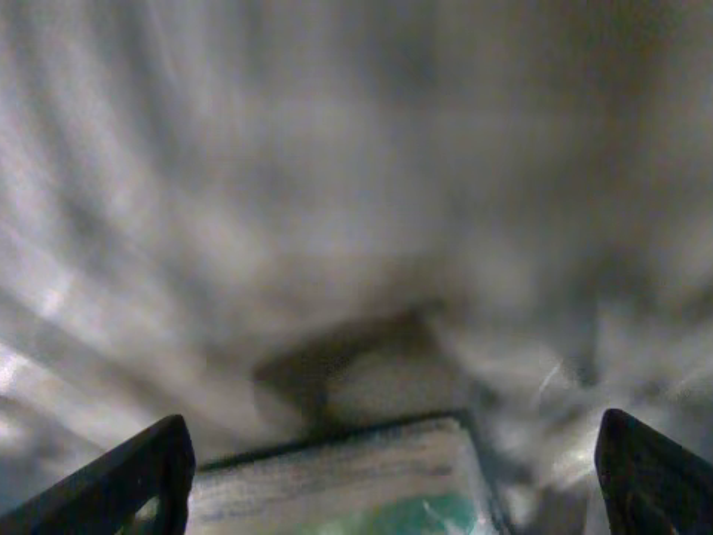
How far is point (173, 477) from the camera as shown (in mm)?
90

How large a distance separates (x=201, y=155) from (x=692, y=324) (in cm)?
12.5

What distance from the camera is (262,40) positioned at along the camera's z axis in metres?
0.085

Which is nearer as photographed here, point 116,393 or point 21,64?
point 21,64

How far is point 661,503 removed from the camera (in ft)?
0.230

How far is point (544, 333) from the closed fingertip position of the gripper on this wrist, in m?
0.052

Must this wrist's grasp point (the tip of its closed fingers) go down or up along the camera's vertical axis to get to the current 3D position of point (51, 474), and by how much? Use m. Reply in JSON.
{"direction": "down", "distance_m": 0.024}

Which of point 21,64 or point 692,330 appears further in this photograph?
point 692,330

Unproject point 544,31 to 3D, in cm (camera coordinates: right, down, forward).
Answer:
(3.4, -4.3, 8.5)

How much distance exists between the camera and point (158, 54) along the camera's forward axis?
0.087m

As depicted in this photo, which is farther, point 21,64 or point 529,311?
point 529,311

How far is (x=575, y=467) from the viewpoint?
0.473ft

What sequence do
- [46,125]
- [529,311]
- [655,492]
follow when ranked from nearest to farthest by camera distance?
[655,492], [46,125], [529,311]

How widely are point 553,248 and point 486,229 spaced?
0.018 metres

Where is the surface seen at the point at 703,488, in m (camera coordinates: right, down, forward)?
(0.047, 0.030, 0.060)

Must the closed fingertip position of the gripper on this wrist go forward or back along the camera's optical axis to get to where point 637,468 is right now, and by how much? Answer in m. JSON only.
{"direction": "back", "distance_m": 0.019}

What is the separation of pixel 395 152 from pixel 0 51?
2.83 inches

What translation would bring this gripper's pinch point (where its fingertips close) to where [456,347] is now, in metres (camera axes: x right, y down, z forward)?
(0.019, -0.013, 0.028)

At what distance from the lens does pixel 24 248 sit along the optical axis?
10.9 centimetres

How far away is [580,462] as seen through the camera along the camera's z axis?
0.469 feet

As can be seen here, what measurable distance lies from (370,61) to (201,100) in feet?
0.104

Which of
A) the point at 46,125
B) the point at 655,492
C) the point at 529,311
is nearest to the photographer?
the point at 655,492

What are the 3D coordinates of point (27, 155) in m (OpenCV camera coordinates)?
(-0.063, -0.022, 0.098)

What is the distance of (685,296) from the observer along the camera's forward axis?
115 mm

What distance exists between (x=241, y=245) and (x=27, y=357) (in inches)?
2.47

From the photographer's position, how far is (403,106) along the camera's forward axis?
0.092 meters

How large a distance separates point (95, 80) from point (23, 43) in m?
0.013
